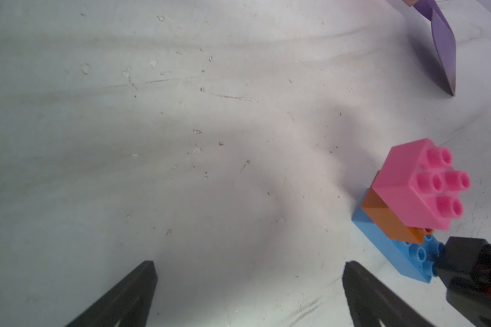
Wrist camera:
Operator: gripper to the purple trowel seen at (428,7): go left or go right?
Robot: Right
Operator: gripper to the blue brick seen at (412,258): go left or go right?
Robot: Right
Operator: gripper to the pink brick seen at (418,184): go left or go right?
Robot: Right
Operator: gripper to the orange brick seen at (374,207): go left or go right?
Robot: Right
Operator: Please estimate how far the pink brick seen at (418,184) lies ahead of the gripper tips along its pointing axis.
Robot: About 1.4cm
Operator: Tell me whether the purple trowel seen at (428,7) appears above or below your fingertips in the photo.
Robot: Above
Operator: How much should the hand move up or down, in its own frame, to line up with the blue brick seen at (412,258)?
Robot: Down by 2.7cm
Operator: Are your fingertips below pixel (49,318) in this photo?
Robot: No
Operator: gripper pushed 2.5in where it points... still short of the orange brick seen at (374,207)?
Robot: No
